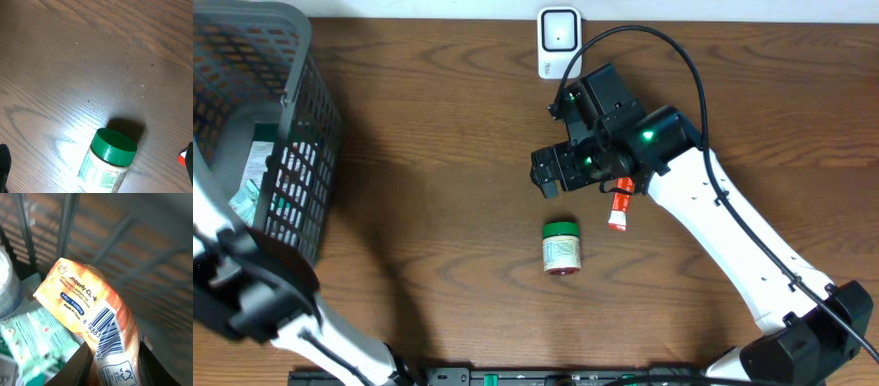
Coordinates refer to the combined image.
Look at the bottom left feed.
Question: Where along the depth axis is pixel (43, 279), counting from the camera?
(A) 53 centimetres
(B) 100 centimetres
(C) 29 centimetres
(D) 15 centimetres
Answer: C

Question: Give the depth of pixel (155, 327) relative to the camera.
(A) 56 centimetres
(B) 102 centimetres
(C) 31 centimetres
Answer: C

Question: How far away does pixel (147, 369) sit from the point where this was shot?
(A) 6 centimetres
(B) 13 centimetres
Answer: A

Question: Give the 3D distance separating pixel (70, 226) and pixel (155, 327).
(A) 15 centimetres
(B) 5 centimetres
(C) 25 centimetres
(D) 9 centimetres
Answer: C

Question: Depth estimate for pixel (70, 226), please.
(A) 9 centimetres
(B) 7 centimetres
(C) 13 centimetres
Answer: C

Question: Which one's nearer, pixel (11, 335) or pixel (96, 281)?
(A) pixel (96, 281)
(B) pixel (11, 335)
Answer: A

